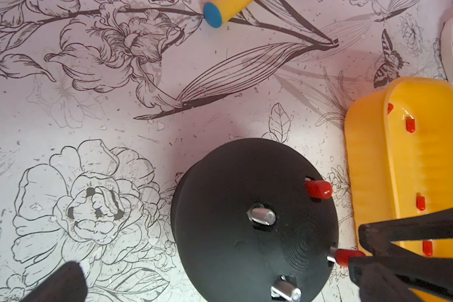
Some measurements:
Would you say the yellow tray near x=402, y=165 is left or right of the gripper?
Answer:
Easy: right.
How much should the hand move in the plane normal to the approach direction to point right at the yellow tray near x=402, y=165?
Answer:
It's 24.5 centimeters right and 14.0 centimeters down.
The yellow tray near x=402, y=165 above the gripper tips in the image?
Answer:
Yes.
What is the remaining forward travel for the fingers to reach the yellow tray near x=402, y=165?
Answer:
25.8 centimeters ahead.
